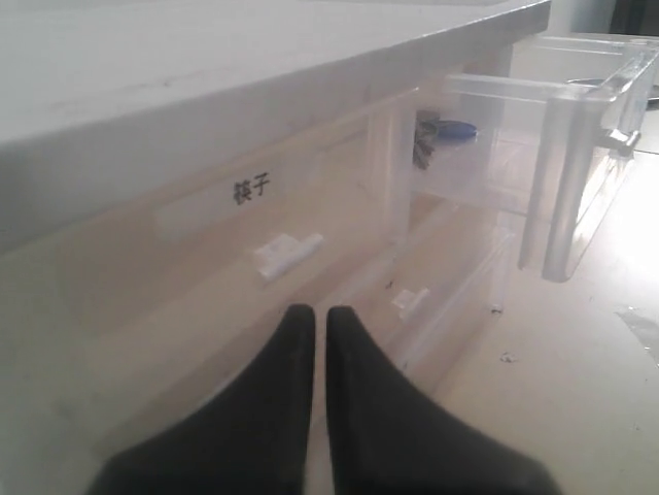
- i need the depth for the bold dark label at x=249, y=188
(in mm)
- ~117 millimeters
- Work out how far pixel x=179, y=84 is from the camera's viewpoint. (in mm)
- ~97 millimeters
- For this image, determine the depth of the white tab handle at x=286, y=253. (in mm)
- ~129 millimeters
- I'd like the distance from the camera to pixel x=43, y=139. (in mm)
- ~71 millimeters
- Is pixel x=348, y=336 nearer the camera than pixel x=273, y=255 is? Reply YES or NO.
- YES
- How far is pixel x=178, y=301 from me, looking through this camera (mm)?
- ~113 millimeters
